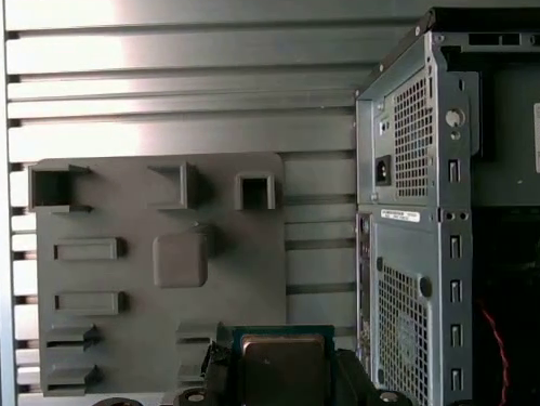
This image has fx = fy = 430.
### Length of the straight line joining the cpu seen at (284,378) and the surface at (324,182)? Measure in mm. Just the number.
254

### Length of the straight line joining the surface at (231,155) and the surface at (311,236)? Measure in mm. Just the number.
101

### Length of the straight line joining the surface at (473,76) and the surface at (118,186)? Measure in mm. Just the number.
287

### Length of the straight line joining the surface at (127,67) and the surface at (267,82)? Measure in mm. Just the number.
127

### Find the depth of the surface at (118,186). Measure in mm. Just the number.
372

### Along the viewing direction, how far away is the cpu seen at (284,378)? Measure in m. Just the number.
0.148

